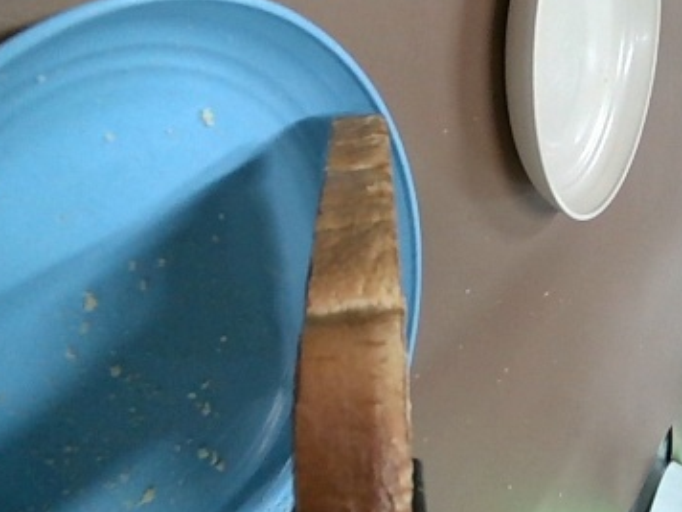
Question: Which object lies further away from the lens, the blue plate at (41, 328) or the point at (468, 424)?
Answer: The point at (468, 424) is farther.

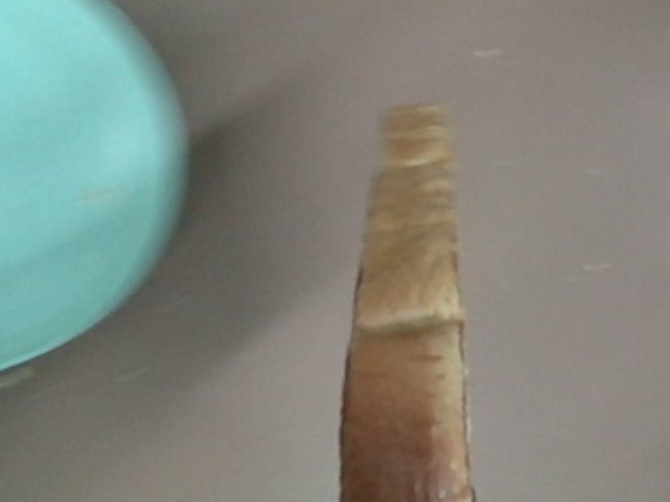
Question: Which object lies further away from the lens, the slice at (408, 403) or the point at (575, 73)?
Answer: The point at (575, 73) is farther.

